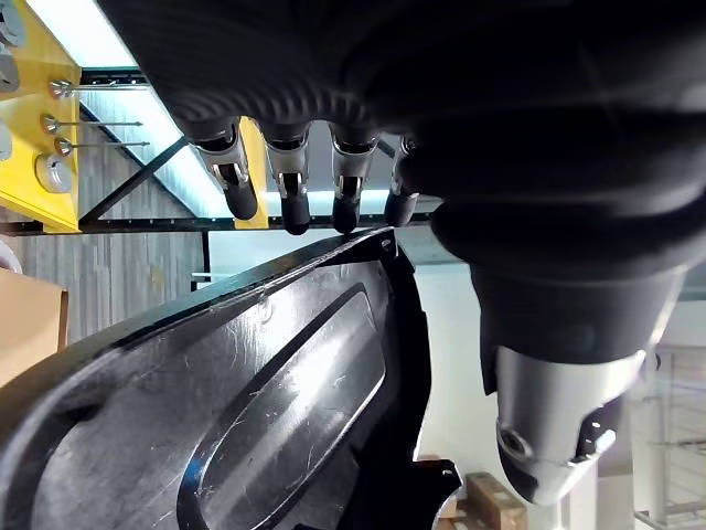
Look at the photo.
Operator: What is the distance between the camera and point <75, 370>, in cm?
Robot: 8.3 cm
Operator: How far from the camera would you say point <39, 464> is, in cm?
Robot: 9.1 cm
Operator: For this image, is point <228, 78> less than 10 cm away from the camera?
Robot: yes
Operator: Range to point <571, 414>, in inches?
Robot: 3.1 in
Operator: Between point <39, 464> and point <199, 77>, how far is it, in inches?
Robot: 4.4 in
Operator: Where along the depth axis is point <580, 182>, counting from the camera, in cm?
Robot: 5.0 cm
